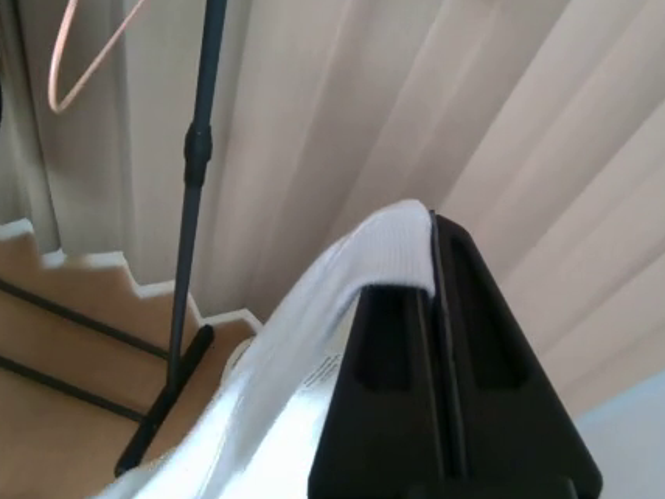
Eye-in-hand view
### Can you tell how far the spot at pixel (x=167, y=305) is from the camera? [millimetres] Answer in a sentence.
I'd estimate 1359mm.

### Give me the range from the camera to the spot at pixel (x=634, y=106). [millimetres] Tell me briefly.
Somewhere near 657mm.

### Is it the spot at pixel (x=499, y=173) or the spot at pixel (x=70, y=375) that's farther from the camera? Answer in a sentence.
The spot at pixel (x=70, y=375) is more distant.

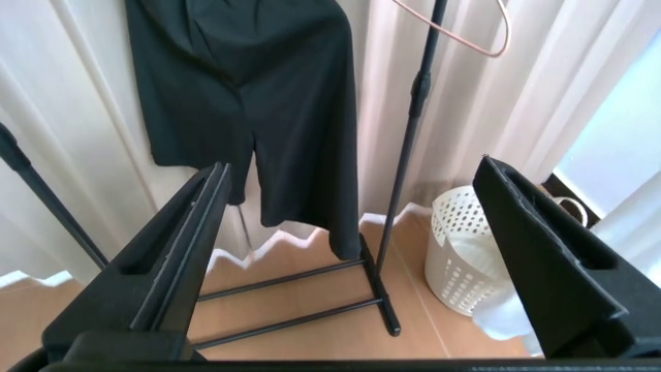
### Can you tell how far the spot at pixel (x=121, y=80) is from the camera? [millimetres] Answer in a sentence.
I'd estimate 706mm.

### Give me the range from the camera to the spot at pixel (x=115, y=118). [millimetres] Tell me briefly.
Somewhere near 771mm.

### Is it the spot at pixel (x=412, y=281) or the spot at pixel (x=481, y=352) that's farther from the camera? Answer in a sentence.
The spot at pixel (x=412, y=281) is more distant.

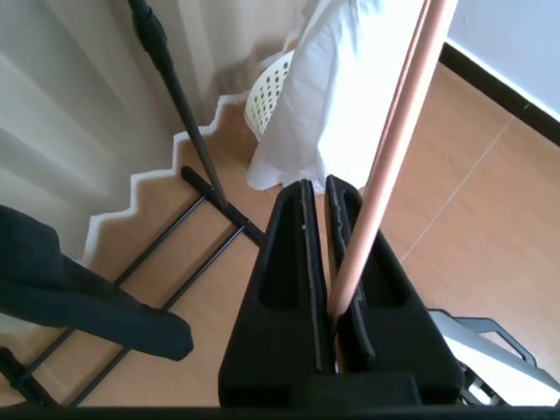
### Can you tell how far the spot at pixel (x=427, y=247) is from the camera? [millimetres] Answer in a sentence.
I'd estimate 1204mm.

### Give me the range from the camera to the spot at pixel (x=457, y=168). [millimetres] Tell me briefly.
Somewhere near 1288mm.

### Is it the spot at pixel (x=89, y=126) or the spot at pixel (x=107, y=398) that's farther from the camera? Answer in a sentence.
The spot at pixel (x=107, y=398) is more distant.

